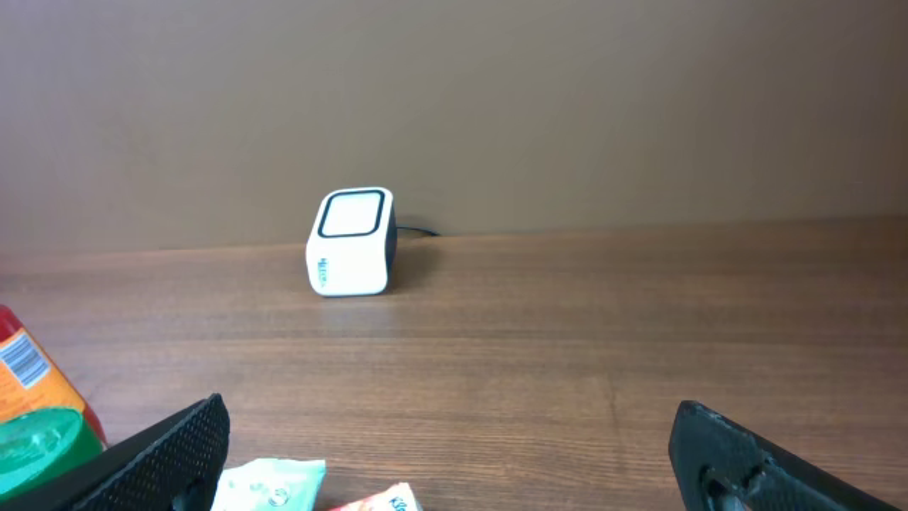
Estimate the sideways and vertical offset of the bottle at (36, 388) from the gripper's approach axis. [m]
Left by 0.257m / down by 0.122m

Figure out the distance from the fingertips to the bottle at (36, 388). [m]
Approx. 0.321m

